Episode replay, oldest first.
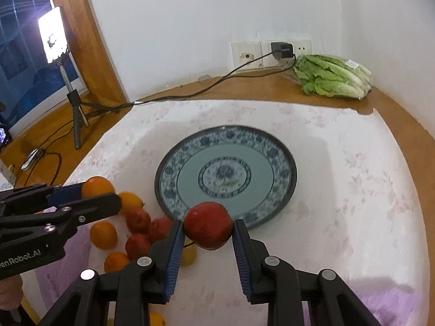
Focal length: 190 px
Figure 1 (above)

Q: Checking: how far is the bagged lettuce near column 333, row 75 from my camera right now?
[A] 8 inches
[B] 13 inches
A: B
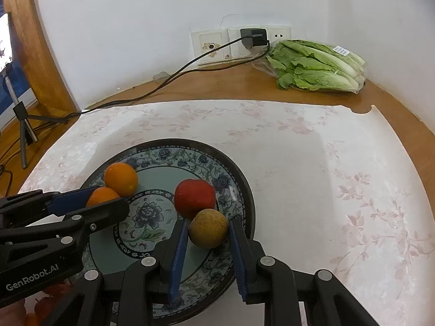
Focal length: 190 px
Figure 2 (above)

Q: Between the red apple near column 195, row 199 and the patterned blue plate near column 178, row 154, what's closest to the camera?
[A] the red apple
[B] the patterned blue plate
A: A
